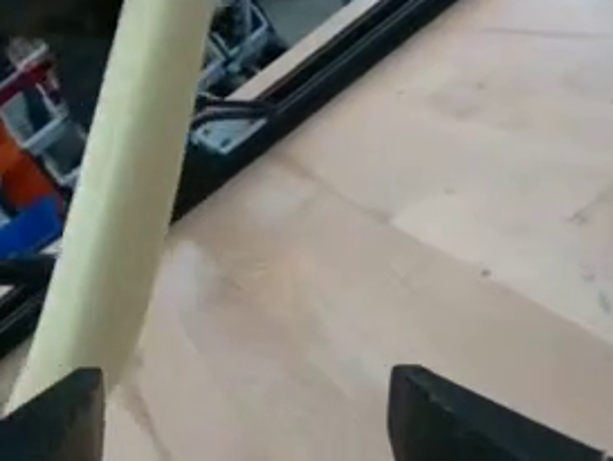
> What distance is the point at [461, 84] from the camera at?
Approximately 56.2 cm
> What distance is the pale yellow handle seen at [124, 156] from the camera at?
Approximately 10.6 cm
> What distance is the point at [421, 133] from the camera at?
Approximately 53.3 cm
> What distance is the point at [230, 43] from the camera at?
Approximately 232.0 cm
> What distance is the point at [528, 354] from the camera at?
Approximately 33.5 cm
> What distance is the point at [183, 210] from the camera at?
Approximately 63.4 cm
